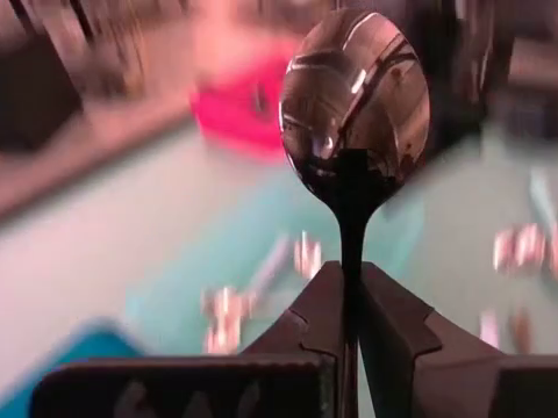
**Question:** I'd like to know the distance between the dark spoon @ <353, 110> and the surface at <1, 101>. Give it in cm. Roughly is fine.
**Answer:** 259cm

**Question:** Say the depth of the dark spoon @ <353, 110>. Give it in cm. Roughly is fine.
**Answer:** 9cm

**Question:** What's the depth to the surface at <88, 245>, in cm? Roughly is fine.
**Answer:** 48cm

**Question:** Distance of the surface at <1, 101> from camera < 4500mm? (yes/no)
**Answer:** Yes

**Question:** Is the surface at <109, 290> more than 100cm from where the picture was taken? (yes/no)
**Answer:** No

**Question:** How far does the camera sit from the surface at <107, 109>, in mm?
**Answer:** 2600mm

